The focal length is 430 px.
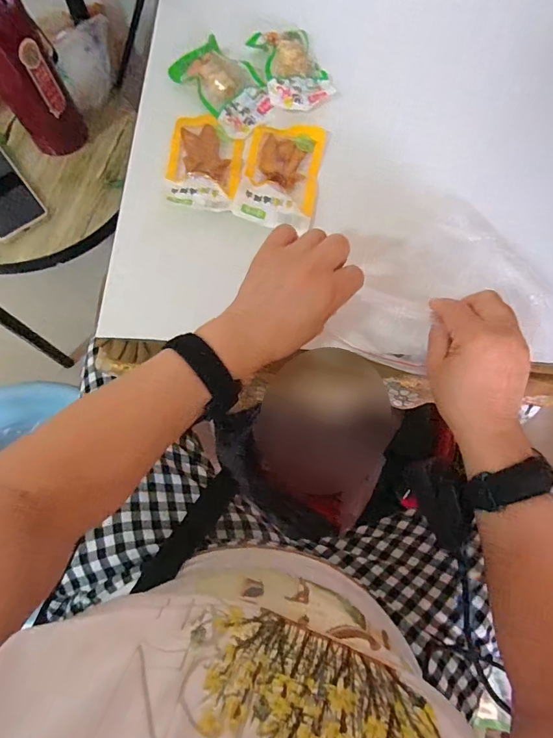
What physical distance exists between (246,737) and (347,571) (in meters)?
0.281

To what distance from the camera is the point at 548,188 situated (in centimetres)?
55.3

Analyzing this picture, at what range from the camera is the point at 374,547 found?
0.486 m

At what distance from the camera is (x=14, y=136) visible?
649 millimetres

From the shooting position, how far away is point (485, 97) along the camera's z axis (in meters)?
0.598

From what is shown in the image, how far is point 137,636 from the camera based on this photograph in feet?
0.714

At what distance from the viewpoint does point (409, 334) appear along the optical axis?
16.02 inches

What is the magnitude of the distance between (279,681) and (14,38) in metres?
0.681

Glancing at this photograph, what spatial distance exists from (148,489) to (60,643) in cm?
25.2

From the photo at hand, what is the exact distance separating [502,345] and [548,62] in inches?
18.73

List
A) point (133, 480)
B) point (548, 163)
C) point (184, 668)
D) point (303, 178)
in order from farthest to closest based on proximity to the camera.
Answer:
point (548, 163), point (303, 178), point (133, 480), point (184, 668)

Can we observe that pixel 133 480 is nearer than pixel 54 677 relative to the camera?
No

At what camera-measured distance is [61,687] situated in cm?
18.7

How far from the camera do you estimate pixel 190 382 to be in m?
0.307

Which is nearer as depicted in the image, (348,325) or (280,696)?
(280,696)

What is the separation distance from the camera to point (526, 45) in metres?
0.568

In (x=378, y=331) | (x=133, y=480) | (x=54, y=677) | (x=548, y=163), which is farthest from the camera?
(x=548, y=163)

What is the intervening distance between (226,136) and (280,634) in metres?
0.482

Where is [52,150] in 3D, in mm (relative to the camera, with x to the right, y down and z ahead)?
(-322, -314, 619)

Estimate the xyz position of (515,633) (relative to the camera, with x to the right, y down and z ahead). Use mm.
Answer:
(161, 178, 289)

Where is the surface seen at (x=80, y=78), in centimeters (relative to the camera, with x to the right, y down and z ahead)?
(-28.7, -42.5, 63.1)

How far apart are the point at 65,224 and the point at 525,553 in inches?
25.30

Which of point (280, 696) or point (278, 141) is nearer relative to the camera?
point (280, 696)
